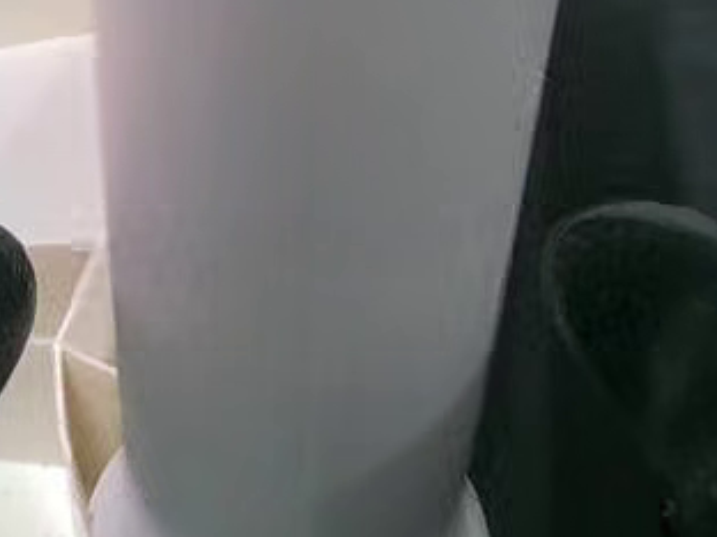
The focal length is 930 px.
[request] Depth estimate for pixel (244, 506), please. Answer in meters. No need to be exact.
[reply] 0.09 meters
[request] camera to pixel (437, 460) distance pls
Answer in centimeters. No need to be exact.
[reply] 9 centimeters
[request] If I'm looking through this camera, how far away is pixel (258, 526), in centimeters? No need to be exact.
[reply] 9 centimeters
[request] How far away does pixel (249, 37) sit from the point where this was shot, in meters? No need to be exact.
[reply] 0.06 meters
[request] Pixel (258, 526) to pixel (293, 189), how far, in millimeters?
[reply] 35 millimeters
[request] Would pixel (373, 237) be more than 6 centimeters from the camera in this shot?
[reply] yep
